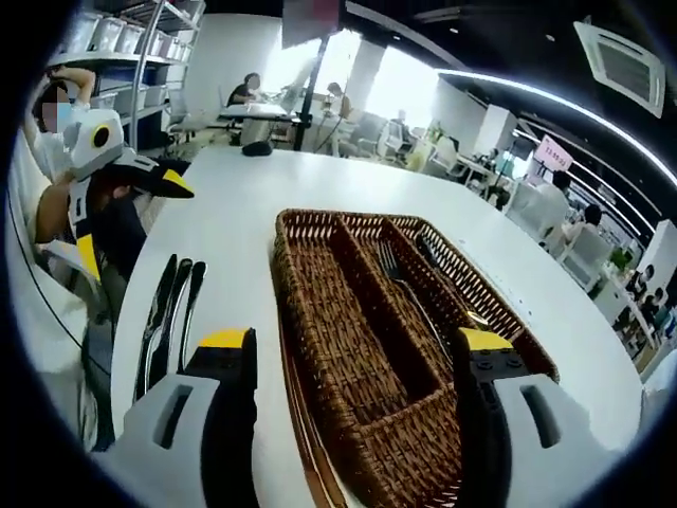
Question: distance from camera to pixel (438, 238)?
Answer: 350 millimetres

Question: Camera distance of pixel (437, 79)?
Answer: 3720 millimetres

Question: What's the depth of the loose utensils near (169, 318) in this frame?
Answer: 152 millimetres

